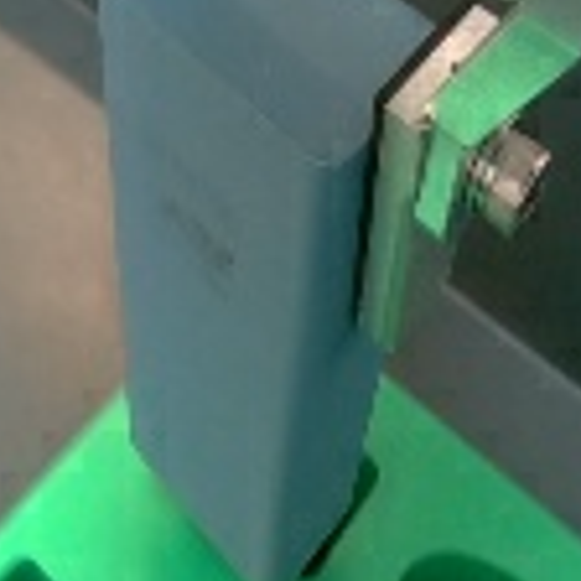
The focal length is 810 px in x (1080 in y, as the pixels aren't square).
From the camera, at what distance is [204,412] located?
0.533ft

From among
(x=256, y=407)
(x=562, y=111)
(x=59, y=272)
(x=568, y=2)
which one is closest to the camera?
(x=568, y=2)

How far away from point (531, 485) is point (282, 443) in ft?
0.53

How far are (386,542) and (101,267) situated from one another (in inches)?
6.26

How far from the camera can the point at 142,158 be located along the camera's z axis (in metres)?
0.14

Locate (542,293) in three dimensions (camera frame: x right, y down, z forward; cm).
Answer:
(9.2, 0.1, 30.4)

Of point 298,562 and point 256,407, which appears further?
point 298,562

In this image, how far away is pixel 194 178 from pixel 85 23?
0.974 feet

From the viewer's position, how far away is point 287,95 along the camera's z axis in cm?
11.8

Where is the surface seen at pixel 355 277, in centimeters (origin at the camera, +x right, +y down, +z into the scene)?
(1.0, -0.1, 13.3)

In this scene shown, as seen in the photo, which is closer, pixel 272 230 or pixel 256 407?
pixel 272 230

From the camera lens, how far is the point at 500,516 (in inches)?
8.62

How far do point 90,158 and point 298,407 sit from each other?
0.776 feet

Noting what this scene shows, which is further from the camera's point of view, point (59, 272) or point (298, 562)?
point (59, 272)

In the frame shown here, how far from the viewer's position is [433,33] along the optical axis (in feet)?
0.39

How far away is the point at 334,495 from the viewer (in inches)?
6.99

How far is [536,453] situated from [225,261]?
0.615 feet

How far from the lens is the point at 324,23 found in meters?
0.12

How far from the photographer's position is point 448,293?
325mm

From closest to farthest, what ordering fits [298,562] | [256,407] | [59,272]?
1. [256,407]
2. [298,562]
3. [59,272]

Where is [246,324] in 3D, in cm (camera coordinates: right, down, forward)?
(-0.8, 0.4, 13.9)

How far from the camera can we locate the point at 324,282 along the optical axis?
12.7 cm

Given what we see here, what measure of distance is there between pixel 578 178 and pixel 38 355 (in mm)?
198
